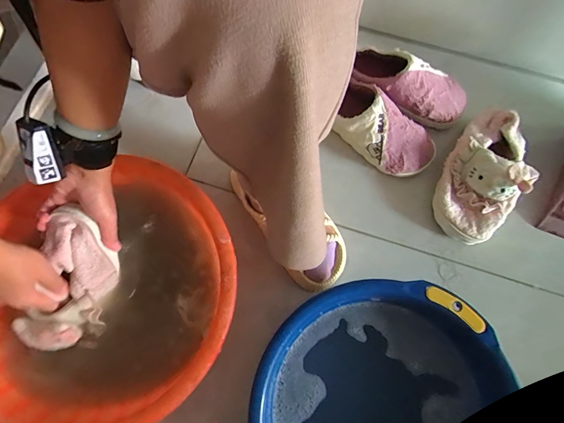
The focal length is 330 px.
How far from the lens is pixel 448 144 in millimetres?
681

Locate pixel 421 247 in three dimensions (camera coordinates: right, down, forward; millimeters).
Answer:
(247, 64, 580)

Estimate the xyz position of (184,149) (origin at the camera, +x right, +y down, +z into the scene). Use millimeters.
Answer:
(-196, -124, 655)

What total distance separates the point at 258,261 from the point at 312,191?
20.24 inches

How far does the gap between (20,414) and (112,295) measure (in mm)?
168

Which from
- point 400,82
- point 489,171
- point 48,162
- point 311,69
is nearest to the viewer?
point 311,69

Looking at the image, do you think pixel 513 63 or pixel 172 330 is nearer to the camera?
pixel 172 330

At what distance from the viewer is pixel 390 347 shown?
467mm

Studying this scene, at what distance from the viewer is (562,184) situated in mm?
676

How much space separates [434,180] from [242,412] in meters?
0.618

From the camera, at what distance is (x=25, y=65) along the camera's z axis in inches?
26.22

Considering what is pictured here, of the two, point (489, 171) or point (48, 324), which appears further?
point (489, 171)

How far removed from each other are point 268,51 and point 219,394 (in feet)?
2.479

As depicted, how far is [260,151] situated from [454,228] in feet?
1.413

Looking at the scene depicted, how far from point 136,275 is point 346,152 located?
1.400ft

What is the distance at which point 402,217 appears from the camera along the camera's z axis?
24.00 inches

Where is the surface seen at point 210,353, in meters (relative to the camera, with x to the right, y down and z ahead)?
(-0.091, 0.180, 0.414)

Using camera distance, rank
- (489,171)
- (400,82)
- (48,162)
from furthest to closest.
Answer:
(400,82), (489,171), (48,162)

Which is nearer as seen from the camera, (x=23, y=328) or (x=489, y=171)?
(x=23, y=328)

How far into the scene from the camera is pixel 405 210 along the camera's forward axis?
2.011 ft

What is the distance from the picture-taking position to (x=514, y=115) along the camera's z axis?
1.869ft

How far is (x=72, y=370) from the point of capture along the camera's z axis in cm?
45.1

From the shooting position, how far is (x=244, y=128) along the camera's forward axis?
24.7 centimetres
